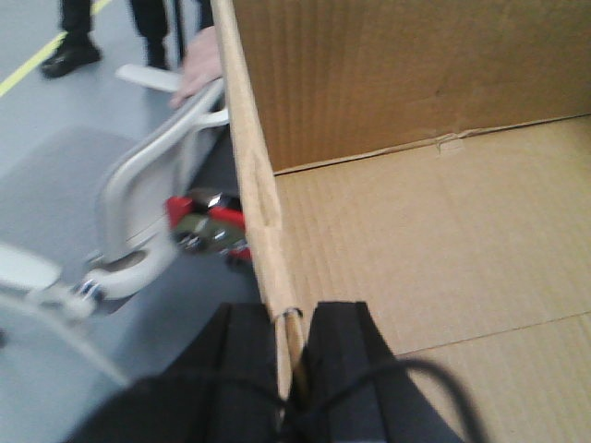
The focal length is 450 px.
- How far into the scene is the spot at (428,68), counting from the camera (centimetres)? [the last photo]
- approx. 29.3 cm
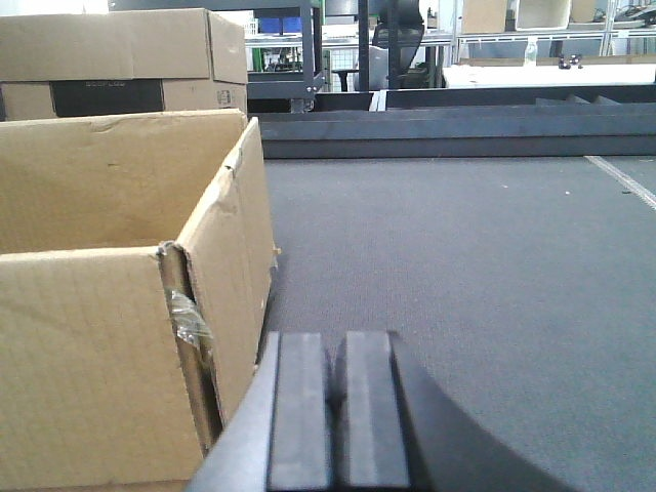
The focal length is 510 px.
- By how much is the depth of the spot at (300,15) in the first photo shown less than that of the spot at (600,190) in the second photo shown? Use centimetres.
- 56.3 cm
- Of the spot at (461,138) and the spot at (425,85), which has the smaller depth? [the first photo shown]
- the spot at (425,85)
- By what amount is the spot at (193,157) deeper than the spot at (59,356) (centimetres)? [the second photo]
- approx. 28.1 cm
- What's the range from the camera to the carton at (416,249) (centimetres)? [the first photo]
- approx. 33.1 cm
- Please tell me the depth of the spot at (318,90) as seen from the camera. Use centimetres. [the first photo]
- approx. 29.1 cm
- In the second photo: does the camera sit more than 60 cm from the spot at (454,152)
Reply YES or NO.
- YES
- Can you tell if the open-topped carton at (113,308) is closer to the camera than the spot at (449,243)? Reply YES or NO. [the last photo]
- YES
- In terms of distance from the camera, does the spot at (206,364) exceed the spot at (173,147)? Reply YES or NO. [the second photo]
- NO
